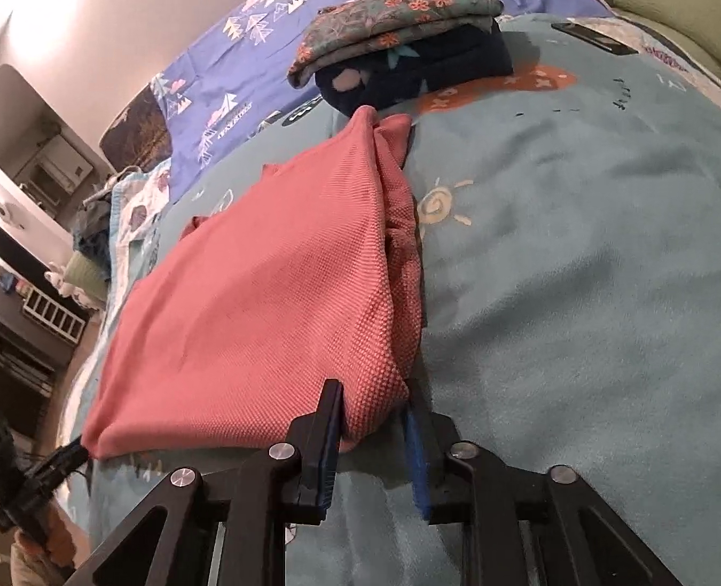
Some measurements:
The point at <510, 70> or the point at <205, 380>, farther from camera?
The point at <510, 70>
Which lies at the greater depth: the point at <433, 140> or the point at <604, 390>?
The point at <433, 140>
Ranking the point at <433, 576> and the point at <165, 312> by distance from the camera, which comes out farther?
The point at <165, 312>
Compute the depth of the point at <194, 193> in camera coordinates.
522 millimetres
